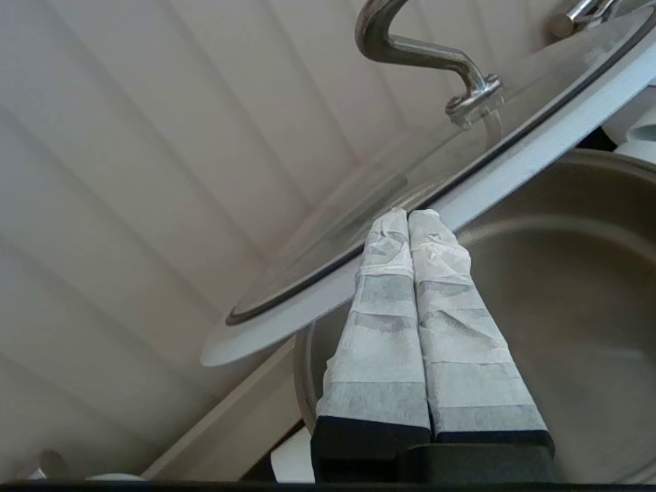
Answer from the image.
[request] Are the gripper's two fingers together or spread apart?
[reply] The two fingers are close together, side by side.
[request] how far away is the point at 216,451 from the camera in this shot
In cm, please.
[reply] roughly 48.8 centimetres
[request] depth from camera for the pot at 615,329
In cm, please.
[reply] roughly 35.2 centimetres
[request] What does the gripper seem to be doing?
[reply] It seems to be handling a glass lid by its rim, next to a metal pot.
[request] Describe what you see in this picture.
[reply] A gripper with two fingers wrapped in whitish tape reaches toward a tilted glass lid with a pale rim and a curved metal handle. A metal pot is on the right, partly behind the fingers and the lid. A pale surface with diagonal grooves fills the left side and the top of the view.
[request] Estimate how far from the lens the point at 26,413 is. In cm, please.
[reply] roughly 43.8 centimetres
